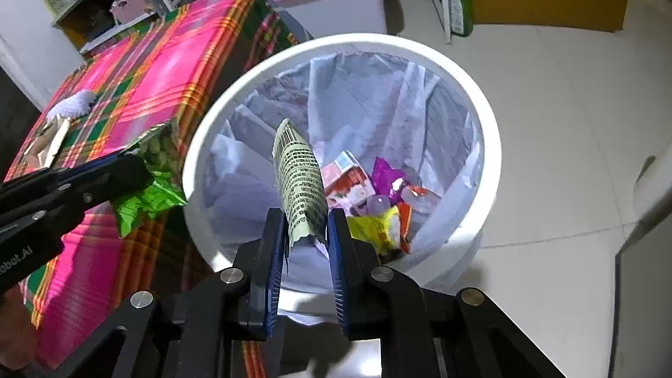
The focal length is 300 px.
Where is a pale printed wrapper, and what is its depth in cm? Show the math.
Pixel: (299, 186)
Opposite edges: (277, 186), (322, 178)
Apparent size = √((322 − 277)² + (186 − 178)²) = 46 px
True size ≈ 2.0 cm
Depth = focal length × true size / apparent size = 300 × 2.0 / 46 = 13.0 cm
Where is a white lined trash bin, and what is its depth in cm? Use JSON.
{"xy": [488, 129], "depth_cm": 17.2}
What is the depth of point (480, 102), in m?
0.18
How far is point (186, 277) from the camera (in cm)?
20.7
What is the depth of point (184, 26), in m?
0.40
